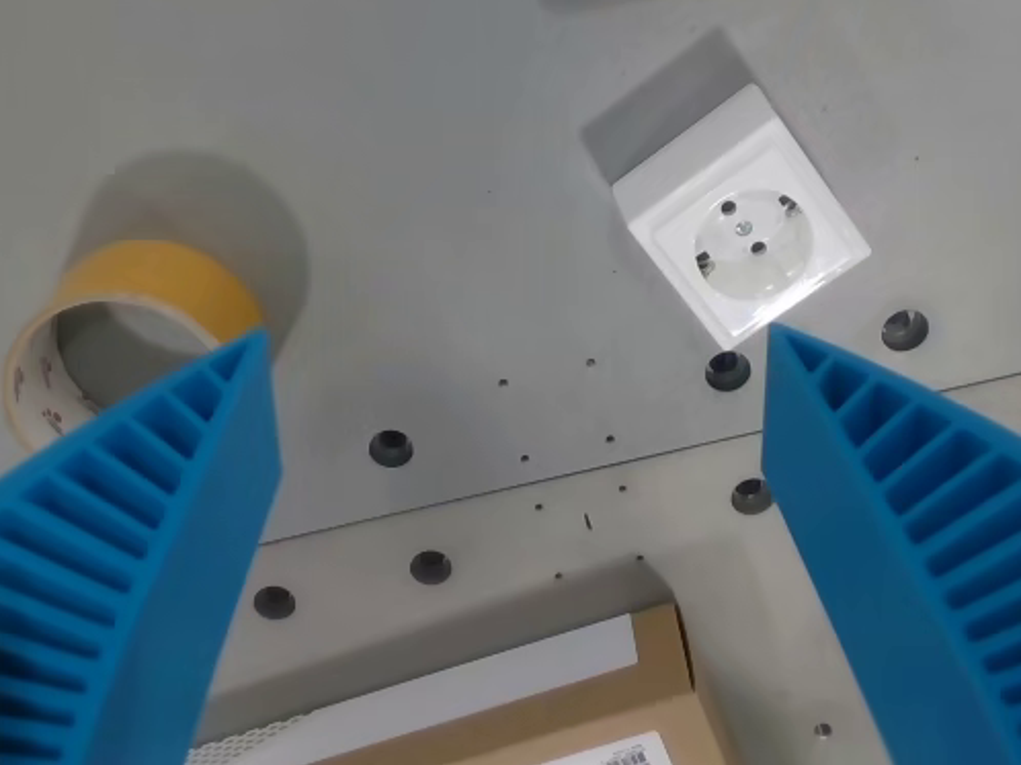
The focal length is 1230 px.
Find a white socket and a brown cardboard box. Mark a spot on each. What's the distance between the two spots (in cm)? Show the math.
White socket: pixel (728, 210), depth ≈ 43.4 cm
Brown cardboard box: pixel (652, 696), depth ≈ 49.4 cm
Difference in the image plane ≈ 18.8 cm
Depth difference = 49.4 − 43.4 = 6.0 cm
Straight-line distance = √(difference in the image plane² + depth difference²) = √(18.8² + 6.0²) = 19.7 cm
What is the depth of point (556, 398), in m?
0.503
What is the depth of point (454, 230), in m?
0.470
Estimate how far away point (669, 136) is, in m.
0.456
